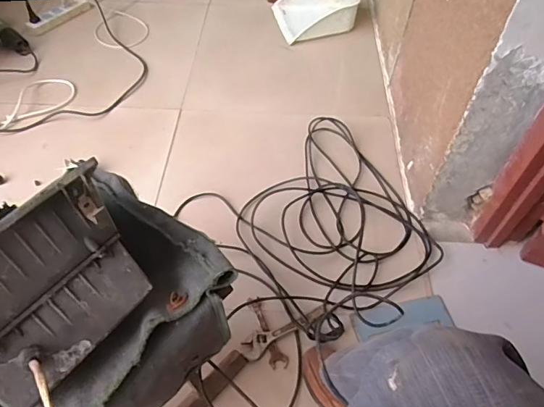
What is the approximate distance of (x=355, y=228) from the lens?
990mm

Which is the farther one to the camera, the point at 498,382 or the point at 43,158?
the point at 43,158

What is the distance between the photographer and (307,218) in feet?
3.299

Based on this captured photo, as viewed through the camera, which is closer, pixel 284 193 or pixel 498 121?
pixel 498 121

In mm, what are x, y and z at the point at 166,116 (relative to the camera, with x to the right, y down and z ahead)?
(-288, -238, 1200)

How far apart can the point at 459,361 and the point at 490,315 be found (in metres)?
0.714

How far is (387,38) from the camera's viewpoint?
1.331 m

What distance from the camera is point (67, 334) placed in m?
0.472

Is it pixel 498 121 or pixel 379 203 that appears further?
pixel 379 203

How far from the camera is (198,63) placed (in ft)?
4.366

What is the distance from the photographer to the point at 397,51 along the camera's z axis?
123.5cm

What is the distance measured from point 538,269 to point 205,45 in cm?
110.4

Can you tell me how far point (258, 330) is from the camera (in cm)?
83.6

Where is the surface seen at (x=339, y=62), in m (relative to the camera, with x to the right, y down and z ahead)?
(0.220, -0.460, 1.441)

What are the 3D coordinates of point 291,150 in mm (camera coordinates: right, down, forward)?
(53, -141, 1183)

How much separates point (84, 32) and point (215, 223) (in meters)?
0.823

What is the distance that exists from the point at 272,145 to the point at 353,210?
1.020 feet

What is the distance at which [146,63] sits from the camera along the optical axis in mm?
1324

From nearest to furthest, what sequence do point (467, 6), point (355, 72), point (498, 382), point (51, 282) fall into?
point (498, 382)
point (51, 282)
point (467, 6)
point (355, 72)

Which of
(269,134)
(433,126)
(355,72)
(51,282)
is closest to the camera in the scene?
(51,282)

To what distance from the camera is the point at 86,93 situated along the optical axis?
122.5 cm

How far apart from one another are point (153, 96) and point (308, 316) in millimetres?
764

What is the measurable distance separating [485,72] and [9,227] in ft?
2.268
